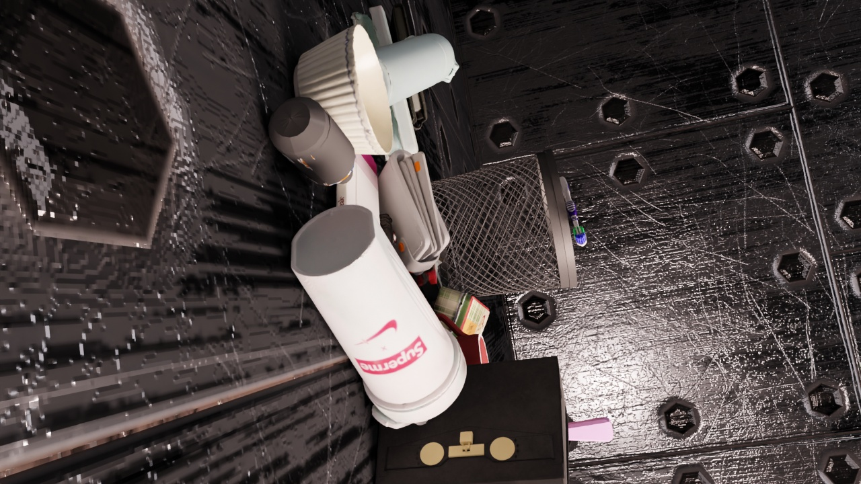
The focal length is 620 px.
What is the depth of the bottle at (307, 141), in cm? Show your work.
Edges: (278, 107), (349, 178)
Actual size across the line of sight ≈ 8.1 cm
Apparent size = √((349 − 278)² + (178 − 107)²) = 100 px
Depth = focal length × actual size ÷ apparent size = 620 × 8.1 ÷ 100 = 50.2 cm
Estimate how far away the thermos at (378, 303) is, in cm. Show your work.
Edges: (322, 211), (437, 416)
Actual size across the line of sight ≈ 19.7 cm
Apparent size = √((437 − 322)² + (416 − 211)²) = 235 px
Depth = focal length × actual size ÷ apparent size = 620 × 19.7 ÷ 235 = 52.0 cm
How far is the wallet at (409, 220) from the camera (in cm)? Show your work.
Edges: (393, 152), (429, 270)
Actual size across the line of sight ≈ 12.8 cm
Apparent size = √((429 − 393)² + (270 − 152)²) = 123 px
Depth = focal length × actual size ÷ apparent size = 620 × 12.8 ÷ 123 = 64.5 cm
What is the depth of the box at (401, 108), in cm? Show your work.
Edges: (370, 8), (412, 153)
Actual size across the line of sight ≈ 20.6 cm
Apparent size = √((412 − 370)² + (153 − 8)²) = 151 px
Depth = focal length × actual size ÷ apparent size = 620 × 20.6 ÷ 151 = 84.6 cm
